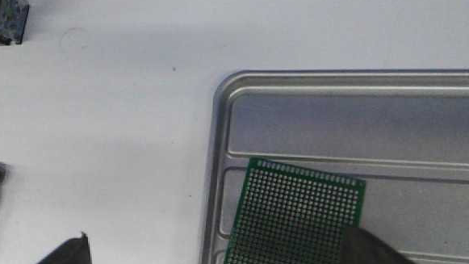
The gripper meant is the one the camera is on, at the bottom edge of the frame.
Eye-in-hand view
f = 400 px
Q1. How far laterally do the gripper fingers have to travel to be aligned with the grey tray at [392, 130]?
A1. 9.3cm to the right

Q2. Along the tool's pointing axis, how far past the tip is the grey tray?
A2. roughly 10.3cm

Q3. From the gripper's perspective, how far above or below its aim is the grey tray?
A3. 0.9cm up

